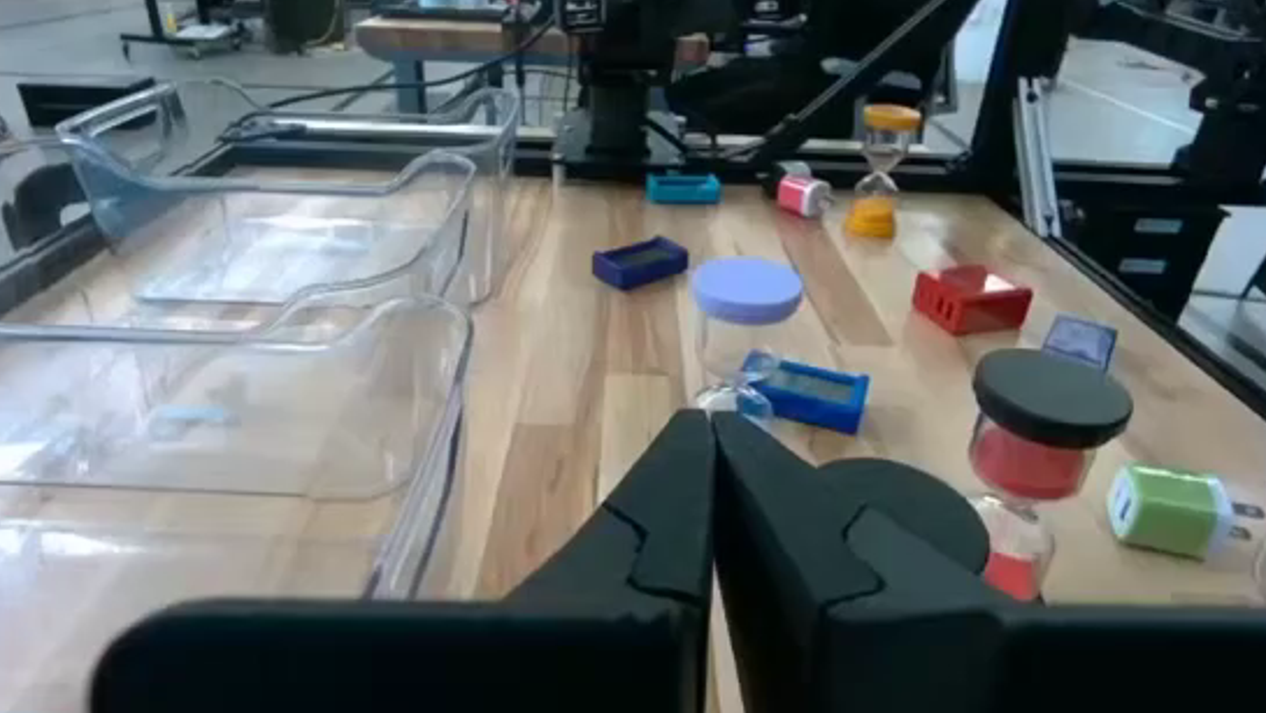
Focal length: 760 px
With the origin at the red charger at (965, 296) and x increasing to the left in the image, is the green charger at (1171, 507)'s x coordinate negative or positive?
negative

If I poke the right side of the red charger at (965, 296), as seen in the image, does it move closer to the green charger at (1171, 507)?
no

